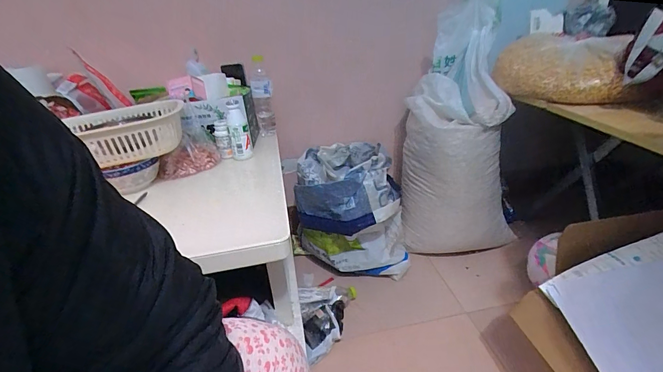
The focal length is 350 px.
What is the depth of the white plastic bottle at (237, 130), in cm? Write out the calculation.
Edge pixels: (233, 100), (244, 160)
Actual size ~ 15.7 cm
Size in the image = sqrt((244 - 233)**2 + (160 - 100)**2) = 61 px
Depth = focal length * actual size / size in the image = 350 * 15.7 / 61 = 90.1 cm
